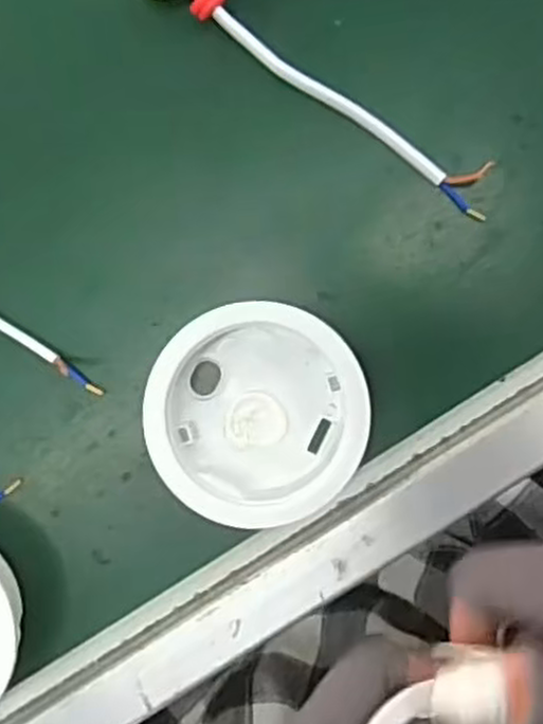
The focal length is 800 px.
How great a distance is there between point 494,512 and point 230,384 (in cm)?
18.3

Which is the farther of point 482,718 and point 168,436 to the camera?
point 168,436

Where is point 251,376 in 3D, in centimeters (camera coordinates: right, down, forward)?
(-0.7, 0.5, 28.3)

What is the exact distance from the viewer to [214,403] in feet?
0.936

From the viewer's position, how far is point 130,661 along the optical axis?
289 millimetres

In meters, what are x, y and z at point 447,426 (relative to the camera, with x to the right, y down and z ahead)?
(0.063, 0.023, 0.285)

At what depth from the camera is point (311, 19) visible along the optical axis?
27.7cm

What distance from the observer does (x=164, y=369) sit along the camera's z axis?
0.264 metres

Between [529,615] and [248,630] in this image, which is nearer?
[529,615]

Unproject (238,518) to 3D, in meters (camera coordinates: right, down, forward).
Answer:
(-0.011, 0.051, 0.268)

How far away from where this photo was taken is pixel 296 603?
281 millimetres

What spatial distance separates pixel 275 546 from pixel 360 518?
3.4cm

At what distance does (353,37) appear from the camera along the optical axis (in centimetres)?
27.8

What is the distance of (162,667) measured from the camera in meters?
0.287

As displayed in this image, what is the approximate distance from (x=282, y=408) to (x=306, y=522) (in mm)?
43

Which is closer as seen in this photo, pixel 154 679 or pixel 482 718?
pixel 482 718

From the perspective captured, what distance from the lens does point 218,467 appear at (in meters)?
0.284

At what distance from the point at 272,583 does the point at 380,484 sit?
1.99 inches

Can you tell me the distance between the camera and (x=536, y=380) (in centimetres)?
28.1

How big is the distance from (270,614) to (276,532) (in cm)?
2.7

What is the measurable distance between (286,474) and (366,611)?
6.55 inches
